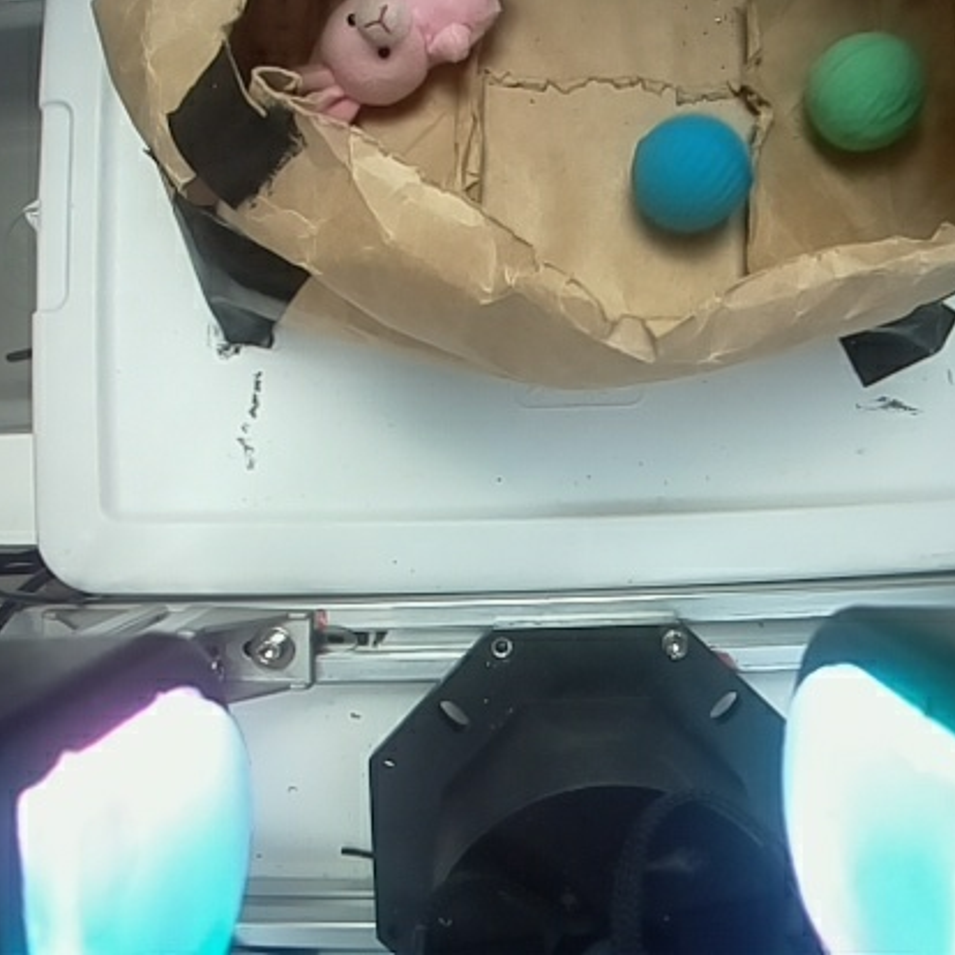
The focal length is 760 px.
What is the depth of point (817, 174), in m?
0.280
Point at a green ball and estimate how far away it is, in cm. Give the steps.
Position in the image: (866, 91)
Edge pixels: (803, 93), (923, 93)
Span in the image = 923 - 803 = 120 px
True span ≈ 4.1 cm
Distance = focal length · true span / span in the image = 760 · 4.1 / 120 = 26.0 cm
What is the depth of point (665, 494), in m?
0.280
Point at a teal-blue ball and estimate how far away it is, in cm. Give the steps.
Position in the image: (690, 171)
Edge pixels: (692, 114), (692, 236)
Span in the image = 236 - 114 = 122 px
True span ≈ 4.3 cm
Distance = focal length · true span / span in the image = 760 · 4.3 / 122 = 26.8 cm
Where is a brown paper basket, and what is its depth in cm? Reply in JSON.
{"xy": [550, 298], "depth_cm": 15.8}
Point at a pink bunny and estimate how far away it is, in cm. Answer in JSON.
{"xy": [407, 10], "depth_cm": 25.9}
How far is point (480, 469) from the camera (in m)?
0.282
